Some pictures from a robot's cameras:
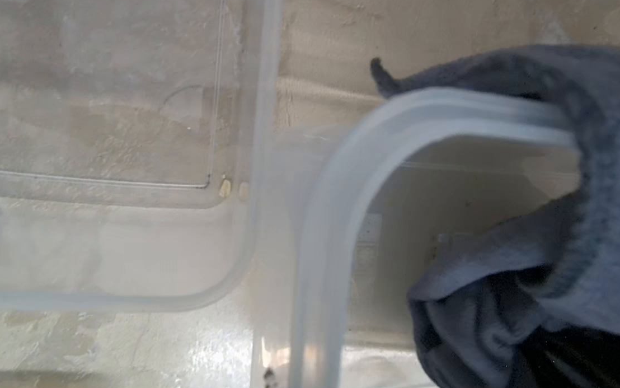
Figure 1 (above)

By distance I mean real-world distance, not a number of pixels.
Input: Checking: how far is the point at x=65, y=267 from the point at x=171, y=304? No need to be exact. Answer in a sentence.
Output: The point at x=65, y=267 and the point at x=171, y=304 are 52 mm apart.
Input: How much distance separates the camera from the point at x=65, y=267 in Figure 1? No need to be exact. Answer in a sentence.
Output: The range from the camera to the point at x=65, y=267 in Figure 1 is 177 mm.
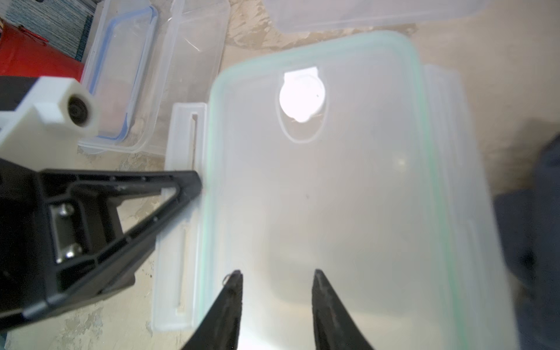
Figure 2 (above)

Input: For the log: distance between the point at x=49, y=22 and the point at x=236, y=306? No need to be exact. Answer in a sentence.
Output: The actual distance between the point at x=49, y=22 and the point at x=236, y=306 is close to 753 mm.
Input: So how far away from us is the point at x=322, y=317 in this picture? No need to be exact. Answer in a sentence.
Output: The point at x=322, y=317 lies at roughly 78 mm from the camera.
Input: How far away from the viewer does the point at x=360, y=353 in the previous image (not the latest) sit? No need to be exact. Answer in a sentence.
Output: The range from the camera to the point at x=360, y=353 in the previous image (not the latest) is 208 mm.
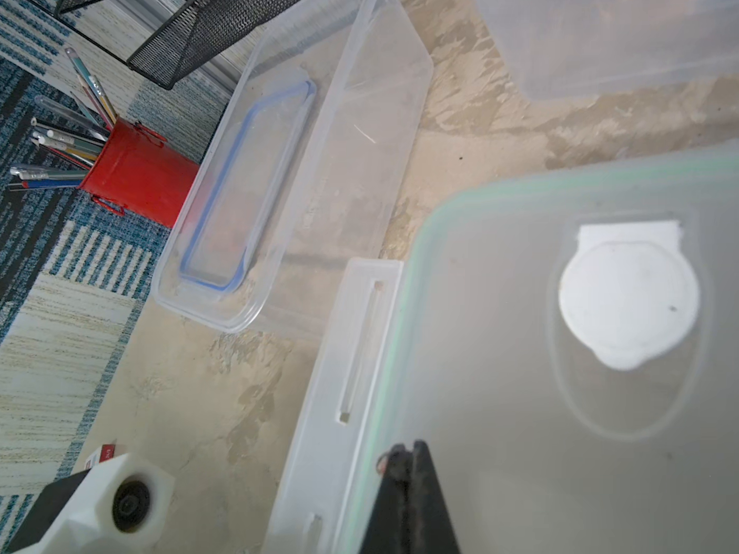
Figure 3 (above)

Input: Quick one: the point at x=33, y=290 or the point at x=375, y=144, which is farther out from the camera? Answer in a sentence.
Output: Of the point at x=375, y=144 and the point at x=33, y=290, the one farther from the camera is the point at x=33, y=290.
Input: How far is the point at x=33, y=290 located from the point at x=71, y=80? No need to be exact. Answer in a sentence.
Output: The estimated distance from the point at x=71, y=80 to the point at x=33, y=290 is 275 mm.
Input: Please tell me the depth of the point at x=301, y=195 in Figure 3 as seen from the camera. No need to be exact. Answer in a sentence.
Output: The camera sees the point at x=301, y=195 in Figure 3 at a depth of 204 mm.
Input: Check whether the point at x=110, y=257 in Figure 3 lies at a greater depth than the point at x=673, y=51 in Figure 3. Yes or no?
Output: yes
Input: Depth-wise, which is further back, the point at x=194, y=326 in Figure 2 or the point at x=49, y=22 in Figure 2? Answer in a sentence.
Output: Comparing the point at x=194, y=326 in Figure 2 with the point at x=49, y=22 in Figure 2, the object at greater depth is the point at x=49, y=22 in Figure 2.
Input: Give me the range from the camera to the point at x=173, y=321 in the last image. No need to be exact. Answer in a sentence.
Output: The point at x=173, y=321 in the last image is at a depth of 455 mm.
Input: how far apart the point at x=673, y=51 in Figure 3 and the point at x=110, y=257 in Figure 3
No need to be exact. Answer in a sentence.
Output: distance from the point at x=673, y=51 in Figure 3 to the point at x=110, y=257 in Figure 3 is roughly 686 mm
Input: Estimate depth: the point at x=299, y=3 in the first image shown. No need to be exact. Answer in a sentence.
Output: The estimated depth of the point at x=299, y=3 in the first image shown from the camera is 173 mm.
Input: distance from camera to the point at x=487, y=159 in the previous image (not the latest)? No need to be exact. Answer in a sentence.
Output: The estimated depth of the point at x=487, y=159 in the previous image (not the latest) from the camera is 160 mm.
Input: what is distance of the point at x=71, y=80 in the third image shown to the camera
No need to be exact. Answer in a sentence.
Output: The point at x=71, y=80 in the third image shown lies at roughly 541 mm from the camera.
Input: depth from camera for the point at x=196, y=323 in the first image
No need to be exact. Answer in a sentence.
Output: Along the camera's viewing axis, the point at x=196, y=323 in the first image is 192 mm out.
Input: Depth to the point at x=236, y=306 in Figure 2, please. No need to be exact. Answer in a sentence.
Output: The distance between the lens and the point at x=236, y=306 in Figure 2 is 84 mm.
